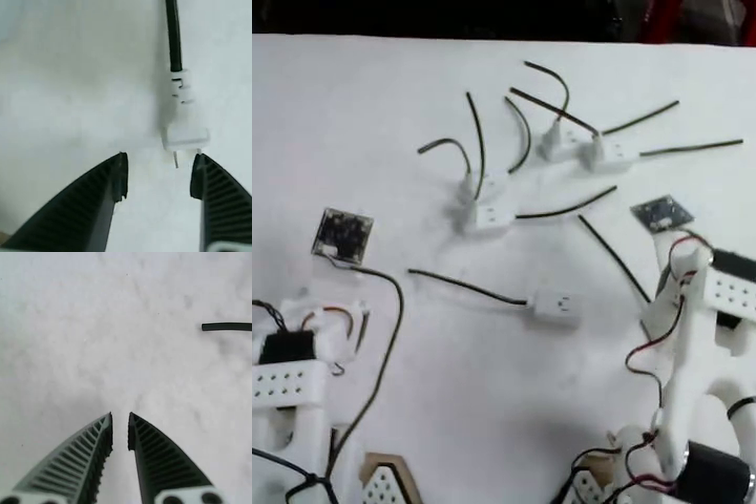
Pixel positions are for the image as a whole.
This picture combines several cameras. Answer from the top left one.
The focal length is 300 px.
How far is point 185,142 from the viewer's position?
0.152 meters

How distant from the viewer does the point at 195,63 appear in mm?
136

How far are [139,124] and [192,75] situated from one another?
0.116 ft

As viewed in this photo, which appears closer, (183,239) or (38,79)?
(38,79)

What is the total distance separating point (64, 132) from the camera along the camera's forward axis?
154 mm

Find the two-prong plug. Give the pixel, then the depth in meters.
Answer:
[186, 134], 0.150 meters

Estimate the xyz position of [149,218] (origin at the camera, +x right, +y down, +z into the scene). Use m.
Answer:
(0.013, 0.053, 0.175)

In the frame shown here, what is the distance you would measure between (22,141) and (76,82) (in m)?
0.043

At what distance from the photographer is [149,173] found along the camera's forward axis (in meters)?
0.162

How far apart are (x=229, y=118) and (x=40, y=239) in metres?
0.102

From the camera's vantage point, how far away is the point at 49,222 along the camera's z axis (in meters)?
0.093

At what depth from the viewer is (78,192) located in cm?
10.8

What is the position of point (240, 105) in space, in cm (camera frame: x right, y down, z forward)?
(5.5, -1.0, 14.3)

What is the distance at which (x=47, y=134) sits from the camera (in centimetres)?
15.5

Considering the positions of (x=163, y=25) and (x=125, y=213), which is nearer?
(x=163, y=25)

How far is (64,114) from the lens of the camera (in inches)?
5.94

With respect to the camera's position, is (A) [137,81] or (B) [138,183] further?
(B) [138,183]
